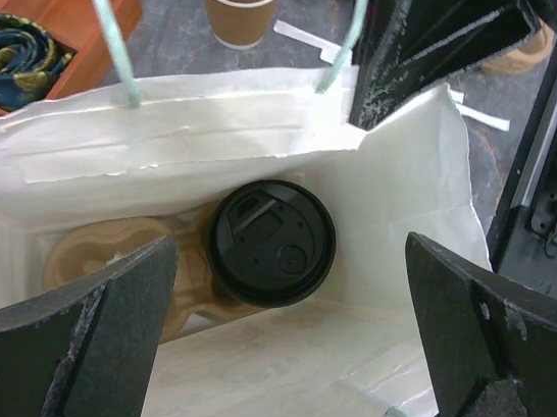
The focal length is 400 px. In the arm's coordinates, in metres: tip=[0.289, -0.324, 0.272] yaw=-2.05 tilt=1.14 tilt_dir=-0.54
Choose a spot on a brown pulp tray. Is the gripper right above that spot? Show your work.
Brown pulp tray: at (95, 255)
Going straight down, the gripper lands at: (260, 280)
Error right in the image ≈ -0.145 m
Error up in the image ≈ 0.018 m
Image right, in the arm's axes = (cos(yaw), sin(yaw)) = (cos(-2.05), sin(-2.05)) = (-0.461, -0.887)
Image up, in the arm's axes = (-sin(yaw), cos(yaw)) = (0.887, -0.461)
Move = error right * image right + error up * image up = -0.145 * (-0.461, -0.887) + 0.018 * (0.887, -0.461) = (0.083, 0.120) m
Goal = tip + move = (0.289, -0.324) + (0.083, 0.120) = (0.372, -0.204) m
Length of the move = sqrt(0.083^2 + 0.120^2) = 0.146 m
Lined up (within 0.02 m)? 0.146 >= 0.02, so no
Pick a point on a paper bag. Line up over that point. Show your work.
Paper bag: at (217, 143)
Going straight down, the gripper lands at: (260, 280)
Error right in the image ≈ -0.030 m
Error up in the image ≈ 0.046 m
Image right, in the arm's axes = (cos(yaw), sin(yaw)) = (cos(-2.05), sin(-2.05)) = (-0.461, -0.887)
Image up, in the arm's axes = (-sin(yaw), cos(yaw)) = (0.887, -0.461)
Move = error right * image right + error up * image up = -0.030 * (-0.461, -0.887) + 0.046 * (0.887, -0.461) = (0.055, 0.005) m
Goal = tip + move = (0.289, -0.324) + (0.055, 0.005) = (0.344, -0.319) m
Length of the move = sqrt(0.055^2 + 0.005^2) = 0.055 m
Lined up before moving (within 0.02 m)? 0.055 >= 0.02, so no
